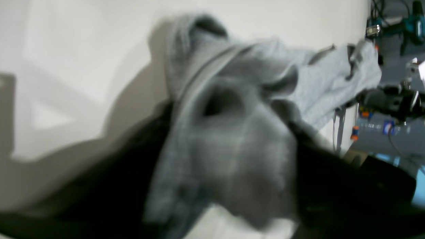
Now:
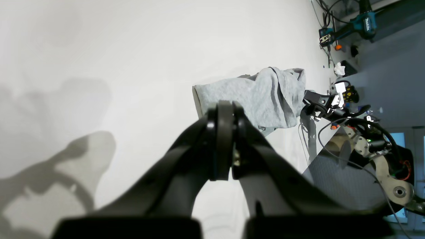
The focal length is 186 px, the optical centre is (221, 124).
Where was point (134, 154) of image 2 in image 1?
[41, 68]
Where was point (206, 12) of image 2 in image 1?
out of view
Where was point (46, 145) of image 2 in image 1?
out of view
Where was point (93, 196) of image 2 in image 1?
out of view
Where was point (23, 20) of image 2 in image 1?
out of view
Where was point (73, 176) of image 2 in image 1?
out of view
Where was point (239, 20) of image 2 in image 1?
out of view
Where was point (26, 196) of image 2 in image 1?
out of view
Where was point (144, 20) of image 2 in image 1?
out of view
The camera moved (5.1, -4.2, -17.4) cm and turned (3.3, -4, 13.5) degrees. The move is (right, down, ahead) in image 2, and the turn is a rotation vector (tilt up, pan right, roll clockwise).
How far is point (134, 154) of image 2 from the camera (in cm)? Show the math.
Match in image 1: (41, 68)
Lens distortion: small
With the camera's turn undone = (41, 68) rotated by (-3.3, 4, -13.5) degrees = (60, 121)
Parallax in x = 60 - 134 = -74 px
Pixels from centre = 60 - 221 = -161 px
Depth = (focal length · move right - pixels from centre · move ahead) / parallax = (186 · 5.1 - (-161) · (-17.4)) / (-74) = (948.6 - 2801.4) / (-74) = -1852.8 / (-74) = 25.0 cm
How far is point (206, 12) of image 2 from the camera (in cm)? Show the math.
Match in image 1: out of view, so can't triangulate
Depth ≈ 33.3 cm
